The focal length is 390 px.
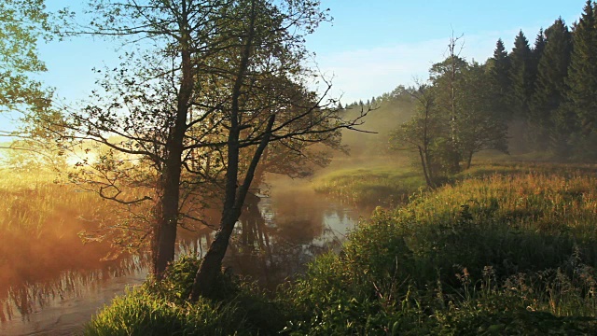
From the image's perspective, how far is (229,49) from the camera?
982cm

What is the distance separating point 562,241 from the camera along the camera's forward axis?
9078 millimetres

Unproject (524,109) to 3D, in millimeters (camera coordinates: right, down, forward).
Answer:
(37486, -9661, 64312)

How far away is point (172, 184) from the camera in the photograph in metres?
9.66

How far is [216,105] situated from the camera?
9.27m

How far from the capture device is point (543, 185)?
54.6 ft

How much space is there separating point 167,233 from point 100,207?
950cm

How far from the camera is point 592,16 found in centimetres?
5003

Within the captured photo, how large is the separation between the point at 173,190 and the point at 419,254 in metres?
6.00

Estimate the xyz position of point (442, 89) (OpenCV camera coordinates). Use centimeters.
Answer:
(1997, -1092, 5378)

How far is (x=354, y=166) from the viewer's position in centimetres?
5894

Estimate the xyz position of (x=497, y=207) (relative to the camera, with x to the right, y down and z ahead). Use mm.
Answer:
(7084, 1410, 13805)

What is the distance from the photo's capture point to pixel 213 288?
747 centimetres

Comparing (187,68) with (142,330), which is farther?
(187,68)

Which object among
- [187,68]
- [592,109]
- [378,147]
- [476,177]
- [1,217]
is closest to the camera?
[187,68]

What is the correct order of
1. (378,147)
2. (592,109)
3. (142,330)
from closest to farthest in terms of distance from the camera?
(142,330) → (592,109) → (378,147)

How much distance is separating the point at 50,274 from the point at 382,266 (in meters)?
10.9

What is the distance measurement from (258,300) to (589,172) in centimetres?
3127

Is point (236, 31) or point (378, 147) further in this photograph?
point (378, 147)

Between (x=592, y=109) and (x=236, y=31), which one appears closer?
(x=236, y=31)

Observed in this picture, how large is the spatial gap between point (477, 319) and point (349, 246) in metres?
6.34

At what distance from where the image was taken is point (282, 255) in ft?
49.9

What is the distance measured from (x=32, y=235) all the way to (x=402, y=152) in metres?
51.5
